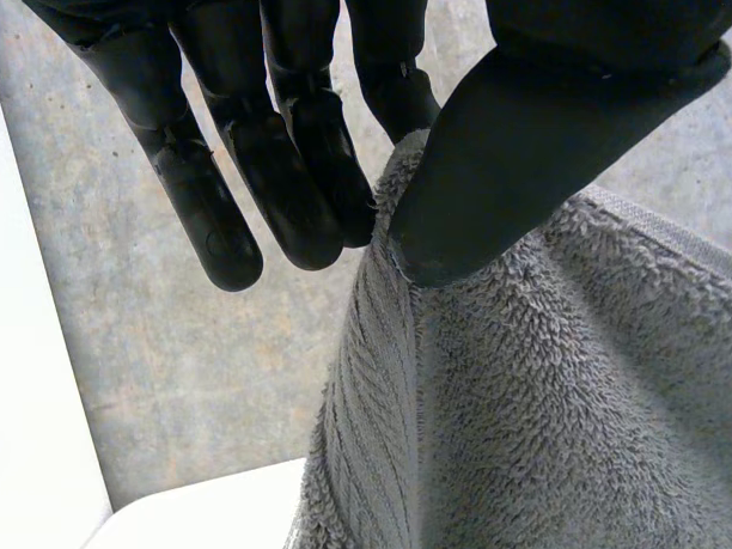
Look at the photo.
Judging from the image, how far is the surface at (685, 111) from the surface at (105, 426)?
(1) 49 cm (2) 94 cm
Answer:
(2)
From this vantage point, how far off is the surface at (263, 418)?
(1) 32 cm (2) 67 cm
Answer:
(2)
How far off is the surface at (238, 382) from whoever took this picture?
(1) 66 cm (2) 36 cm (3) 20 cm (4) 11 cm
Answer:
(1)
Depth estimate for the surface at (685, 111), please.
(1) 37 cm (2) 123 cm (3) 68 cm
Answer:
(3)
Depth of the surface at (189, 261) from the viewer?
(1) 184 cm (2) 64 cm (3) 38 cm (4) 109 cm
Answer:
(2)
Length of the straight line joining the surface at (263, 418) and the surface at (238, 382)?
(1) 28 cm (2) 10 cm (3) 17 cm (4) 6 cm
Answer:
(4)
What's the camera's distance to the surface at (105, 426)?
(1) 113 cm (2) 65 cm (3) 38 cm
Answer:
(2)
